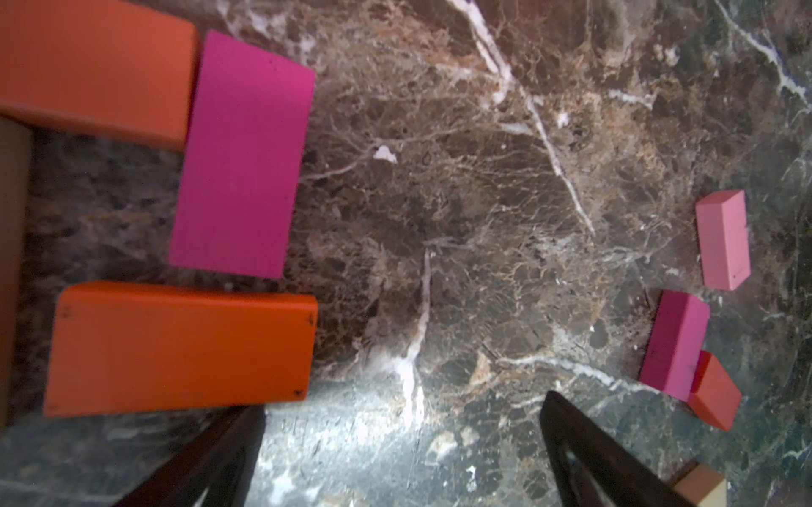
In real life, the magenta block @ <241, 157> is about 5.9 cm long.
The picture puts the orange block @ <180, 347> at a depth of 7.5 cm.
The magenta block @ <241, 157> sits 7.9 cm from the camera.
